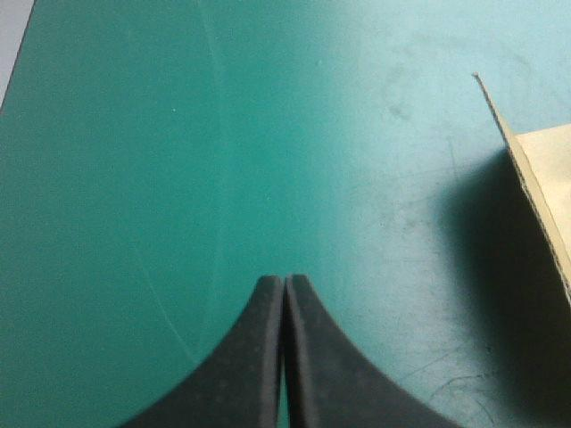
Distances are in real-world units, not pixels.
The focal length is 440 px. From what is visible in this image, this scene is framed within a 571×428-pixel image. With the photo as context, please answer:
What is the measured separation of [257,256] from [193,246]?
45 millimetres

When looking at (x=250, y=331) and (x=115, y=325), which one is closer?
(x=250, y=331)

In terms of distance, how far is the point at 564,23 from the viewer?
30.9cm

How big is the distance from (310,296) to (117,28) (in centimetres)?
34.8

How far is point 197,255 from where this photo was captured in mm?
292

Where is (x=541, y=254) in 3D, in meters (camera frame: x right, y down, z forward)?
(0.149, 0.036, 0.257)

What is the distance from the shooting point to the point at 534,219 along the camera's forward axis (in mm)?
264

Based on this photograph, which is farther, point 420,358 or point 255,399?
point 420,358

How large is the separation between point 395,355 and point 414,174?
4.43 inches

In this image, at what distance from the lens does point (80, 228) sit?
0.312 metres

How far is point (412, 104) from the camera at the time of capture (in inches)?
12.03

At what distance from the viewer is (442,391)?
0.241m

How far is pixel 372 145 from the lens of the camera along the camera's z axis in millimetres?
300

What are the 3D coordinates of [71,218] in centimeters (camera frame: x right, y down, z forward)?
(-15.0, 1.9, 31.7)

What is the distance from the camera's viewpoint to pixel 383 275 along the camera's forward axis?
26.7 cm

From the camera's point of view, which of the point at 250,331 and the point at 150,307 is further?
the point at 150,307

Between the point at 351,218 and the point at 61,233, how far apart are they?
0.203 meters

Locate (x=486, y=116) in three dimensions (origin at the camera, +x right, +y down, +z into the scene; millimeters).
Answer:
(135, -50, 293)

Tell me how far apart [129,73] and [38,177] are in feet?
0.348

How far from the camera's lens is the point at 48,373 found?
27.9 centimetres

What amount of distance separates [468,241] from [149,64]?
27.0 cm
